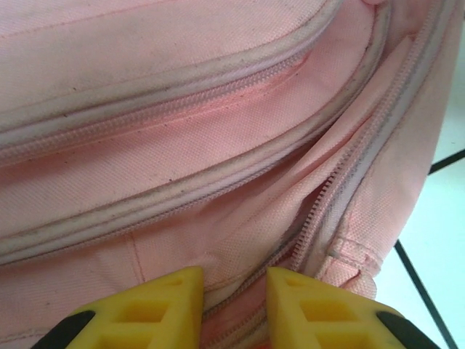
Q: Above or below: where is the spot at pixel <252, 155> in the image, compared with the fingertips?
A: In the image, the spot at pixel <252, 155> is above the fingertips.
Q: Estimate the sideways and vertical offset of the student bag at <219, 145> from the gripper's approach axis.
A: Shift 0.6 cm to the left and 3.8 cm up.
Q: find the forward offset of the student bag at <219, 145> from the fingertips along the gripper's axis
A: Around 2.2 cm to go.
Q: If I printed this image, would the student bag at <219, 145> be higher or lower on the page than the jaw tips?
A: In the image, the student bag at <219, 145> appears higher than the jaw tips.
